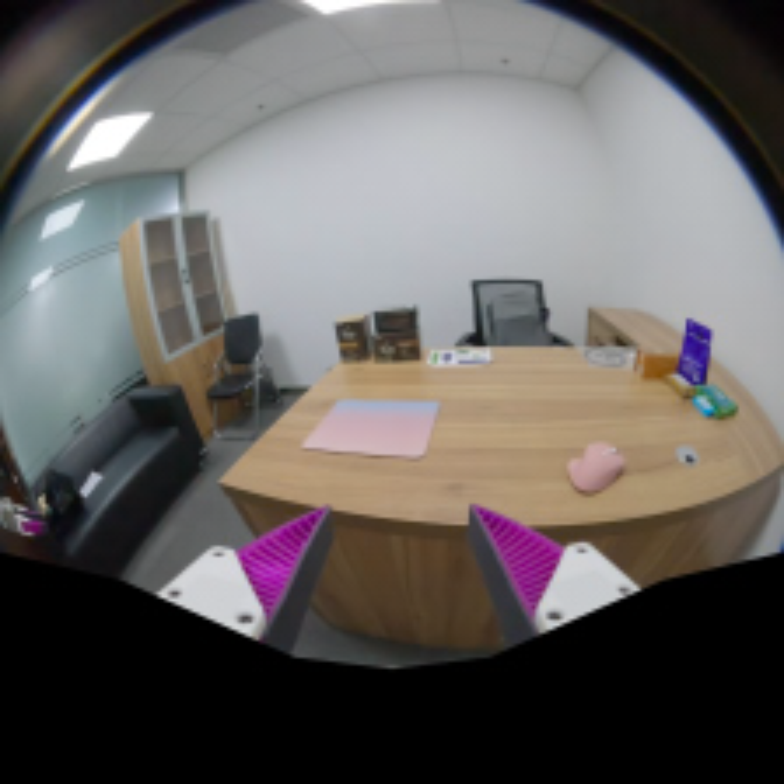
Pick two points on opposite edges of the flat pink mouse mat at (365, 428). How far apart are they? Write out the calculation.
Real span ≈ 25.7 cm
Endpoints: (316, 428), (432, 428)
Span in pixels = 432 - 316 = 116 px
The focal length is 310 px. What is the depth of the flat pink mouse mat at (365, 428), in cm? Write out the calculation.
Depth = focal length × real span / span in pixels = 310 × 25.7 / 116 = 68.7 cm
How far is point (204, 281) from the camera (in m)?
2.079
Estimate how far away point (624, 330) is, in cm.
105.2
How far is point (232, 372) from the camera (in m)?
2.420
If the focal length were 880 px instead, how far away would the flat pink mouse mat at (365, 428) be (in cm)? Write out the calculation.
Depth = focal length × real span / span in pixels = 880 × 25.7 / 116 = 195.0 cm
